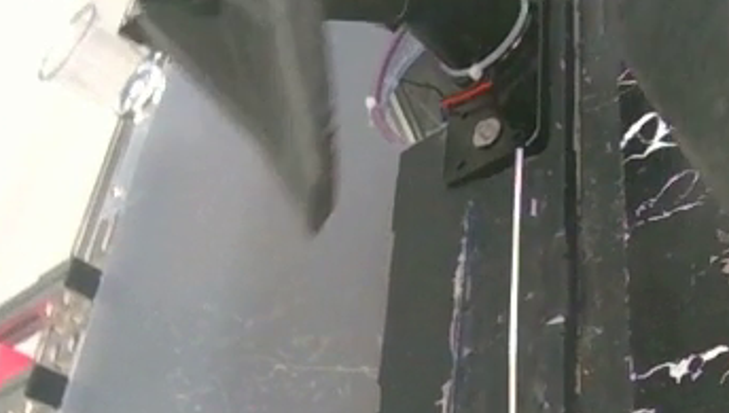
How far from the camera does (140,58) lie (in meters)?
1.049

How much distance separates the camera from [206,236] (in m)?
0.751

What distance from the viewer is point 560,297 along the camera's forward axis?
0.426 meters

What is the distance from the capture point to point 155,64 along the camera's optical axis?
1041 millimetres

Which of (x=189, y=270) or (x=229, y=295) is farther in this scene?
(x=189, y=270)

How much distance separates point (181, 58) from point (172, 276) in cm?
57.5

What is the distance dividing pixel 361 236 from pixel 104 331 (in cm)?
31.9

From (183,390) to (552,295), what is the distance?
1.026 ft

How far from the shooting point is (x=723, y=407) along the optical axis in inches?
12.82

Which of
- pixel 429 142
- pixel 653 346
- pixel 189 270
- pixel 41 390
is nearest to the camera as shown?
pixel 653 346

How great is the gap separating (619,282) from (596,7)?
0.647 ft

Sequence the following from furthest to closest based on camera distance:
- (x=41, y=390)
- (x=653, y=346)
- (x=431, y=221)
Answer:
(x=41, y=390) → (x=431, y=221) → (x=653, y=346)

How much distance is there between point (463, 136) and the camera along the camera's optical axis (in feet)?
1.798

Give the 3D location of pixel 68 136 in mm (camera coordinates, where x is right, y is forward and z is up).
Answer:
(-346, 1201, 78)

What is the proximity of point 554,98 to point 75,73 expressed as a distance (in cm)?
61.6

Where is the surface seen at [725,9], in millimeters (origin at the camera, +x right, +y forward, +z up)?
(76, 191, 42)

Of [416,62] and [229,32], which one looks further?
[416,62]

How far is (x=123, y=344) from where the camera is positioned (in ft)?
2.497

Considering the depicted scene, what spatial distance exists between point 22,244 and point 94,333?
0.416 meters

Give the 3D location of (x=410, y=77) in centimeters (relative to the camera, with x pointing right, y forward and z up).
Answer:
(3.3, 63.6, 8.5)

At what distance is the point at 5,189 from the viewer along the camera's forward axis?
138.6cm

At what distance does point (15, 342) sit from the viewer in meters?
0.892

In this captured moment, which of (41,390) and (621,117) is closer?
(621,117)
